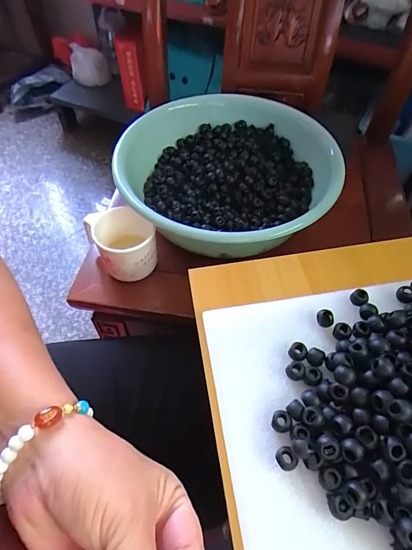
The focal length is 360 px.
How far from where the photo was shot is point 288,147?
634 mm

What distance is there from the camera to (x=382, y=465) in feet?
0.80

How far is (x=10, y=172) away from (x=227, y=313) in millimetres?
1416

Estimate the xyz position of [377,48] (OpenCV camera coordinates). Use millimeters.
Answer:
(608, -803, 1285)

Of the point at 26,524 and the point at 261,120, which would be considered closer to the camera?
the point at 26,524

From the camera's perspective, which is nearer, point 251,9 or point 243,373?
point 243,373

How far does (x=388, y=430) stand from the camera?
25.6 cm

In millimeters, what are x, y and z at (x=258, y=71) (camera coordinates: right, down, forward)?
(102, -393, 702)

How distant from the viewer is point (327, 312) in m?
0.33

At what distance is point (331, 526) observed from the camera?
24.5 centimetres

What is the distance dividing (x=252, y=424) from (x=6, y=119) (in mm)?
1868

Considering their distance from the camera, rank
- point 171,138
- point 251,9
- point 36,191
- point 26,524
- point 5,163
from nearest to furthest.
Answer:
point 26,524
point 171,138
point 251,9
point 36,191
point 5,163

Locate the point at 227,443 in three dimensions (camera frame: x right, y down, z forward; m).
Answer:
(0.016, 0.128, 0.277)

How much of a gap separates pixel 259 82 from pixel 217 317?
581mm

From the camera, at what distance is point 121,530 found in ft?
0.55

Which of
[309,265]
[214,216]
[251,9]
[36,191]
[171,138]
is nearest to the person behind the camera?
[309,265]

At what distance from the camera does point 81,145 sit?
4.944ft

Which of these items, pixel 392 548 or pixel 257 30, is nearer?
pixel 392 548

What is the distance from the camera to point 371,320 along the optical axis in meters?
0.32

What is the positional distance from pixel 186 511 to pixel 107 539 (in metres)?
0.05

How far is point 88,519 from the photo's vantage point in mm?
170

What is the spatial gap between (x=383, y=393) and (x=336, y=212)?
45.2cm

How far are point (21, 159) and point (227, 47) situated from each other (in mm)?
1025
